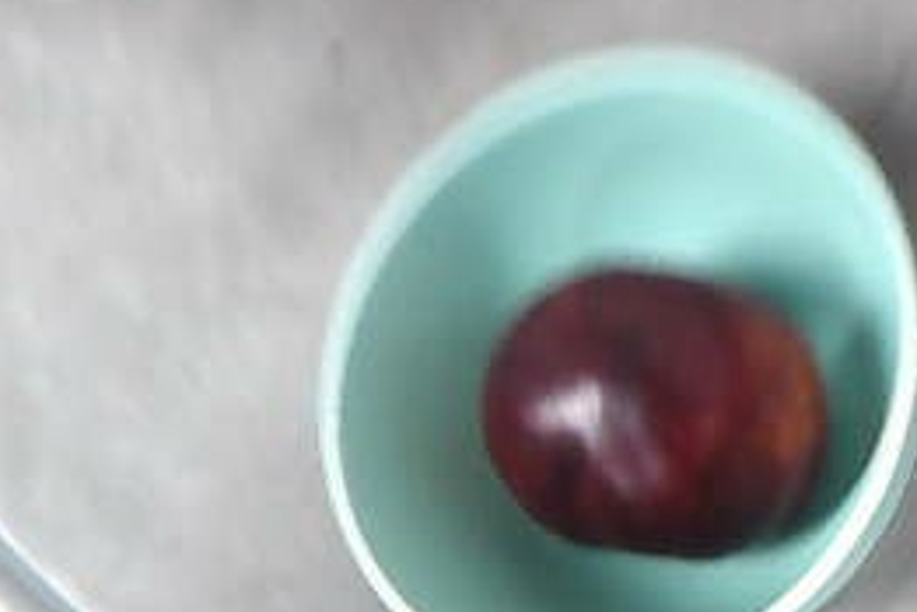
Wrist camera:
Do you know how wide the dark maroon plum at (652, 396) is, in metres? I'd say 0.064 m.
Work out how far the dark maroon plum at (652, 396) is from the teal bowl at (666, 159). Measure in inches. They're about 2.7 in apart.
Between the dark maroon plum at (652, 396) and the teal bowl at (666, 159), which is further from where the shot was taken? The teal bowl is the farther one.
